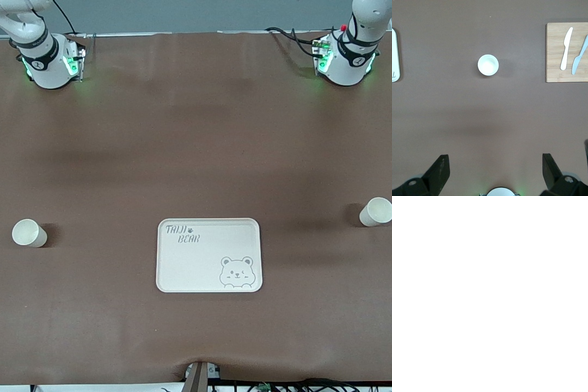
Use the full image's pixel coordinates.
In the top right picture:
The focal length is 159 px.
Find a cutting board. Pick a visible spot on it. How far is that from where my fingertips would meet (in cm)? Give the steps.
Where the fingertips would meet: pixel (495, 156), depth ≈ 16.4 cm
Cutting board: pixel (586, 52), depth ≈ 65.5 cm
Forward = object depth − fingertip depth = 65.5 − 16.4 = 49.1 cm
Right of the fingertips ≈ 34.7 cm
Down from the fingertips ≈ -25.3 cm
Straight-line distance = √(forward² + right² + down²) = √(49.1² + 34.7² + (-25.3)²) = 65.2 cm
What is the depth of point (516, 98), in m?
0.680
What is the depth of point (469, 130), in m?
0.692
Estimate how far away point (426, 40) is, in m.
0.640
